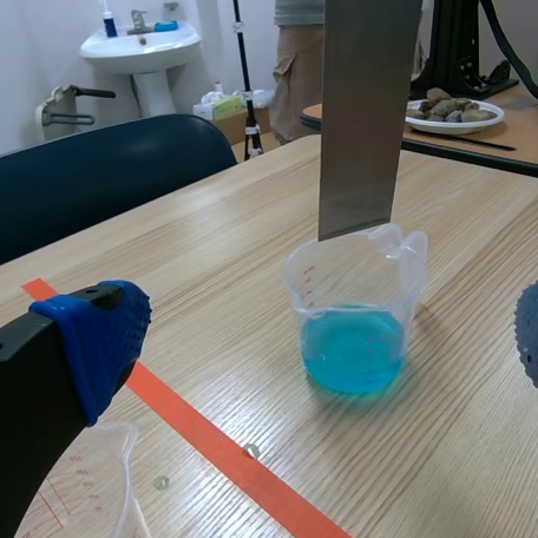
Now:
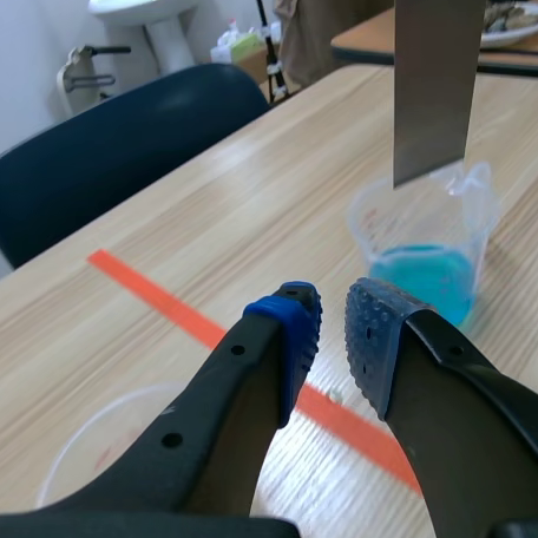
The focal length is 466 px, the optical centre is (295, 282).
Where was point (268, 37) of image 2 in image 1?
[250, 101]
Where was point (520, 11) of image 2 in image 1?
[475, 106]
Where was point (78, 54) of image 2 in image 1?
[62, 93]
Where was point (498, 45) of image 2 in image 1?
[453, 133]
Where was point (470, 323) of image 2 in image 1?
[397, 388]
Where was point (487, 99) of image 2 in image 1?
[437, 178]
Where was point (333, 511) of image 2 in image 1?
out of view
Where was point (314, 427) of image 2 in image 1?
[225, 482]
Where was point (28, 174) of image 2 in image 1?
out of view
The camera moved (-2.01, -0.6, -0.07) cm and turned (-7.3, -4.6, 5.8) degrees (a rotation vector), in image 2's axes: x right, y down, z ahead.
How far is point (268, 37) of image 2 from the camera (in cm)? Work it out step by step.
In image 1: (250, 101)
Lens distortion: small
Without the rotation = (250, 101) rotated by (7.3, 4.6, -5.8) degrees = (264, 34)
Shift in x = 264 − 268 = -4 px, too small to triangulate
Depth ≈ 190.1 cm
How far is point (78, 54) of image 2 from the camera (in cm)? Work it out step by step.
In image 1: (62, 93)
Lens distortion: small
Without the rotation = (62, 93) rotated by (7.3, 4.6, -5.8) degrees = (74, 53)
Shift in x = 74 − 78 = -4 px, too small to triangulate
Depth ≈ 204.1 cm
